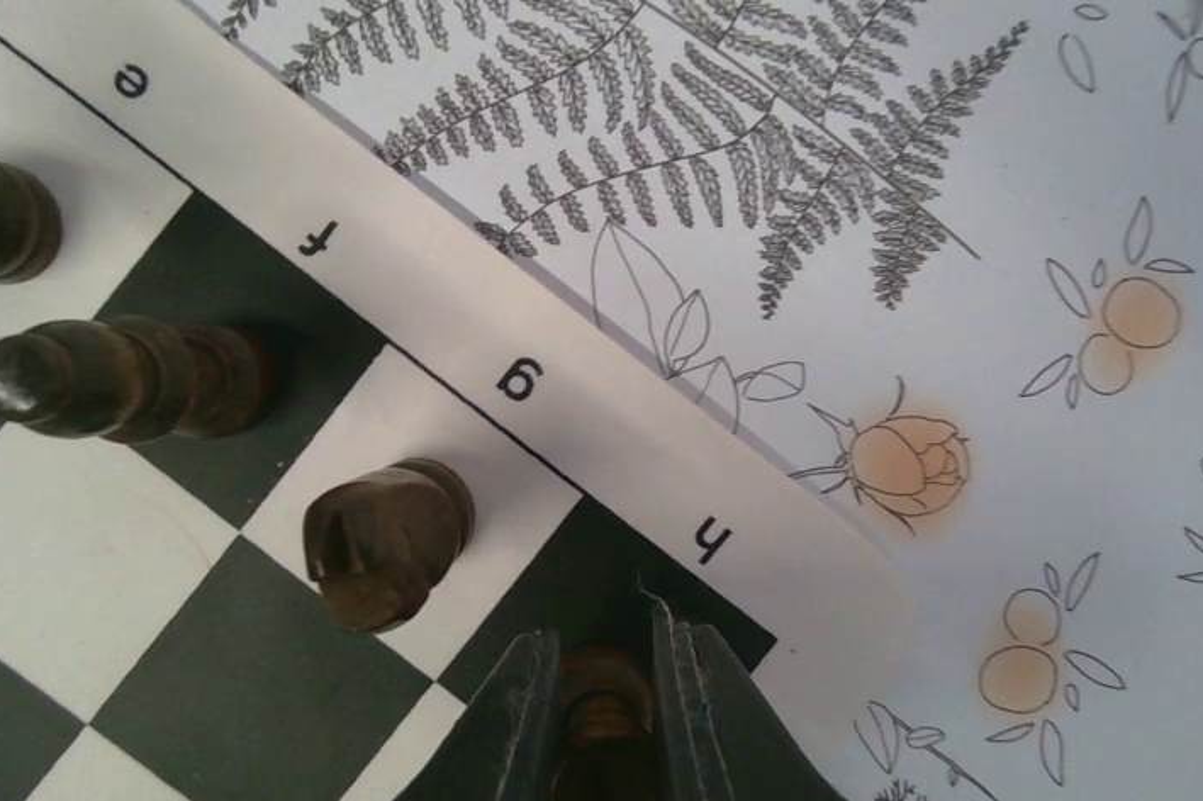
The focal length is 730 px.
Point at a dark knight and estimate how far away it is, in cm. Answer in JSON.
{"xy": [384, 540], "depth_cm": 7.6}
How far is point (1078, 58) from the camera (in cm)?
11.5
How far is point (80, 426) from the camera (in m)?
0.073
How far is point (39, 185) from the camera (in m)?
0.106
